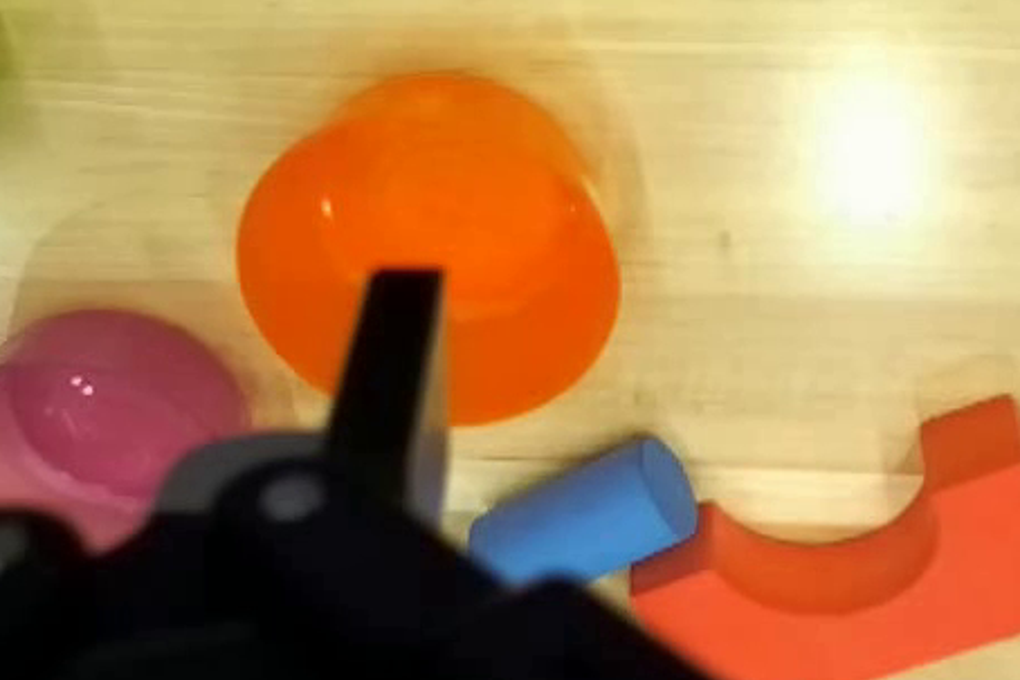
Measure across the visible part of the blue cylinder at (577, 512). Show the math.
Real size ~ 3.8 cm
Opposite edges: (560, 474), (605, 574)
Apparent size = sqrt((605 - 560)**2 + (574 - 474)**2) = 110 px
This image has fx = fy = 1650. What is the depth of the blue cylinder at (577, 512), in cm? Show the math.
Depth = focal length * real size / apparent size = 1650 * 3.8 / 110 = 57.0 cm
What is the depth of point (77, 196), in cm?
55.0
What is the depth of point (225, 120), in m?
0.532
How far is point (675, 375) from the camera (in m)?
0.575
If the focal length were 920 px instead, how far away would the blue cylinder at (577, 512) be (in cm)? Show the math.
Depth = focal length * real size / apparent size = 920 * 3.8 / 110 = 31.8 cm
